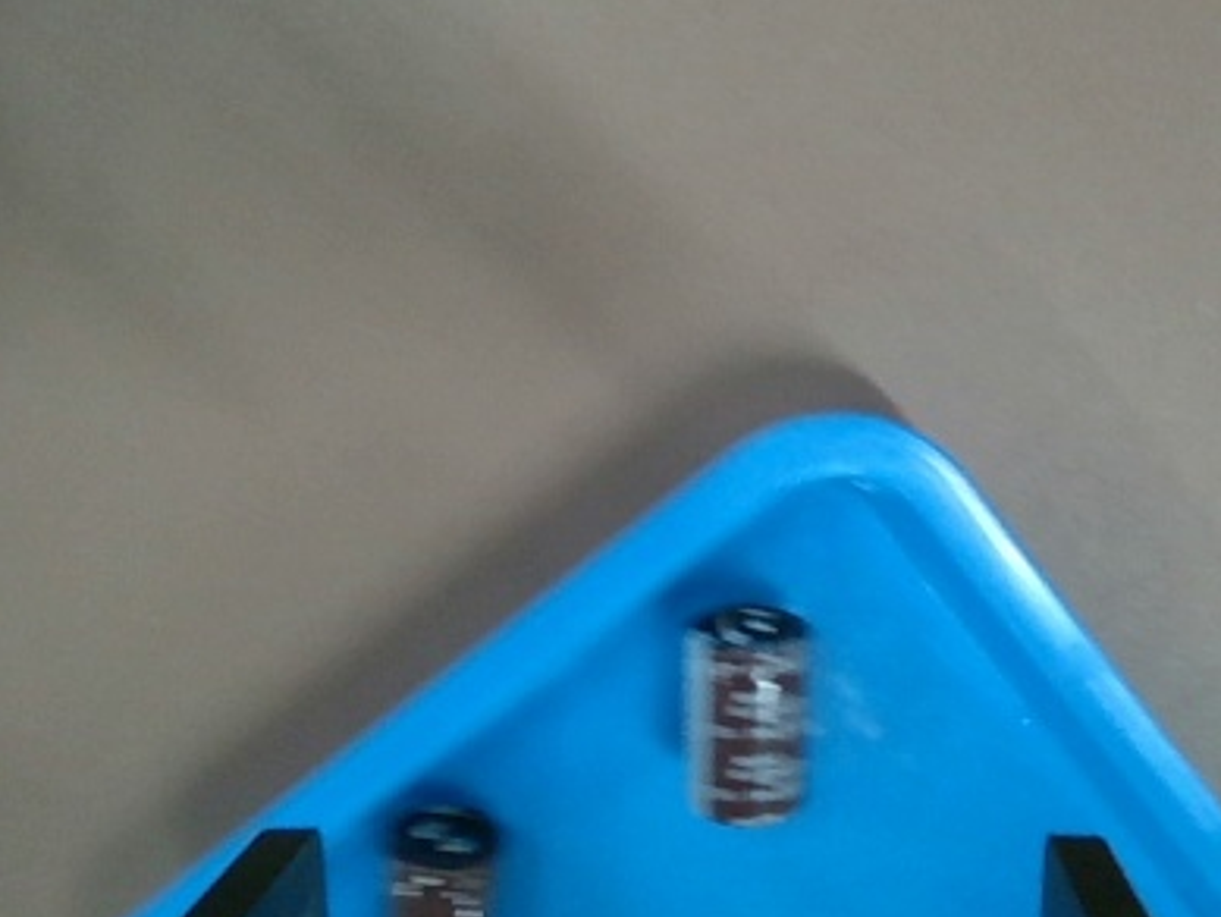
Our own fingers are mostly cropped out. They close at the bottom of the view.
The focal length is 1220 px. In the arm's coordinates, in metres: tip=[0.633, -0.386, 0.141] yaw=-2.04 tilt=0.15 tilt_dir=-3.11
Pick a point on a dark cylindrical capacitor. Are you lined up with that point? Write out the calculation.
Dark cylindrical capacitor: pixel (745, 654)
Where the gripper would land: (675, 567)
Gap right in the picture ≈ 0.015 m
Gap up in the picture ≈ -0.012 m
Picture right, in the arm's axes = (cos(yaw), sin(yaw)) = (cos(-2.04), sin(-2.04)) = (-0.452, -0.892)
Picture up, in the arm's axes = (-sin(yaw), cos(yaw)) = (0.892, -0.452)
Move = gap right · picture right + gap up · picture up = 0.015 · (-0.452, -0.892) + (-0.012) · (0.892, -0.452) = (-0.017, -0.008) m
New position = tip + move = (0.633, -0.386) + (-0.017, -0.008) = (0.616, -0.394) m
Length of the move = √((-0.017)² + (-0.008)²) = 0.019 m
Lined up (within 0.02 m)? 0.019 < 0.02, so yes
